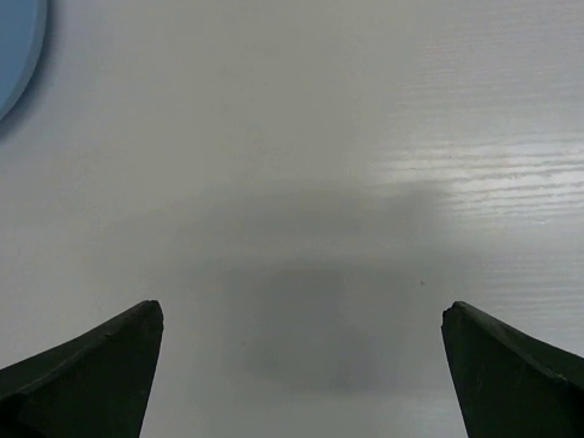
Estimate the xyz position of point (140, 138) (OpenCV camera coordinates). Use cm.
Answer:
(-9.8, -5.2, 31.2)

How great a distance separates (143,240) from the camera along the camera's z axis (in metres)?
0.314

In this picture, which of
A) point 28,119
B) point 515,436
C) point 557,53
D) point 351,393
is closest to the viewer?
point 515,436

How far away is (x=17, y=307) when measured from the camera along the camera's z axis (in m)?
0.343

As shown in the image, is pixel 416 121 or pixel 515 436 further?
pixel 416 121

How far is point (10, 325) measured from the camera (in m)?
0.345

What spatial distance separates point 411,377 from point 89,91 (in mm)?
276

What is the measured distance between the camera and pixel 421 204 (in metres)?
0.267

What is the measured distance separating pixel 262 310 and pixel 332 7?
0.185m

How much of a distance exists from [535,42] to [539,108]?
0.035m

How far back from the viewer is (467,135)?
0.851 ft

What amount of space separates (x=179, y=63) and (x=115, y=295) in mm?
159

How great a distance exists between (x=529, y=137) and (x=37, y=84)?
12.46 inches

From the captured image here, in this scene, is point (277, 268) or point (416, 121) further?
point (277, 268)

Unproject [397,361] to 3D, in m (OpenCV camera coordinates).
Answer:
(0.062, 0.084, 0.273)

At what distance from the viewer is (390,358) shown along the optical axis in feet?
0.898

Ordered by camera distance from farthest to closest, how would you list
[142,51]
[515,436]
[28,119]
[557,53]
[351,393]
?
1. [28,119]
2. [142,51]
3. [351,393]
4. [557,53]
5. [515,436]

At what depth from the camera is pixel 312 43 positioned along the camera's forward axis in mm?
281

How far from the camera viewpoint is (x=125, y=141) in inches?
12.41

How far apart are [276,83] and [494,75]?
12.4 cm

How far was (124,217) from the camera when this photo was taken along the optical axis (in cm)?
31.7

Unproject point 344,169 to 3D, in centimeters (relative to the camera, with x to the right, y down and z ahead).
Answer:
(3.1, -2.9, 27.8)

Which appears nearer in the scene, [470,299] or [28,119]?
[470,299]
